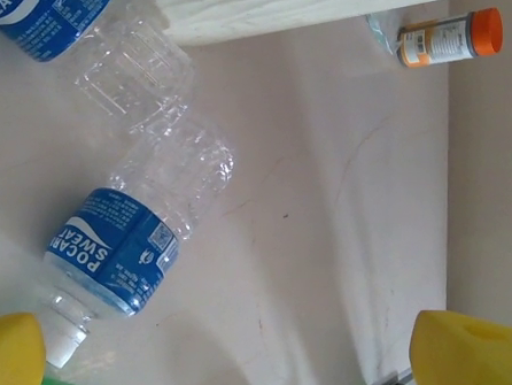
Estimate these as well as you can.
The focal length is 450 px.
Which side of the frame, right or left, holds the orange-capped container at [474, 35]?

right

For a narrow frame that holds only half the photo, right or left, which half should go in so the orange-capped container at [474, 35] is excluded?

left

